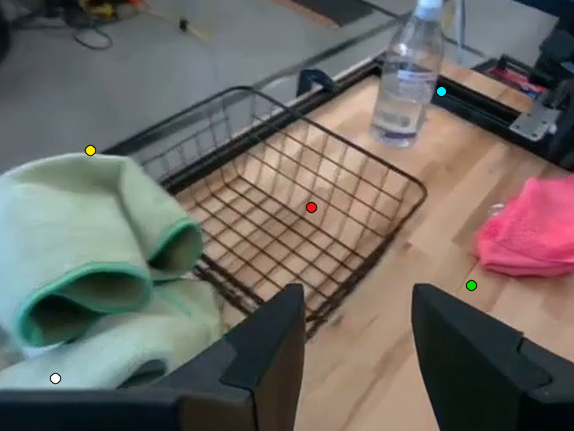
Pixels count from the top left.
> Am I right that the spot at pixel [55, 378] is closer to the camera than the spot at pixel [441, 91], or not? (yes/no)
yes
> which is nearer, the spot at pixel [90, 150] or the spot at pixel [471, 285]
the spot at pixel [471, 285]
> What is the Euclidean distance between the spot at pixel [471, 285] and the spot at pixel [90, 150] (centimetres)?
184 cm
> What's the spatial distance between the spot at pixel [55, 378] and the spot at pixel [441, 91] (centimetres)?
78 cm
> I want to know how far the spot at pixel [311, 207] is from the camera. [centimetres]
59 cm
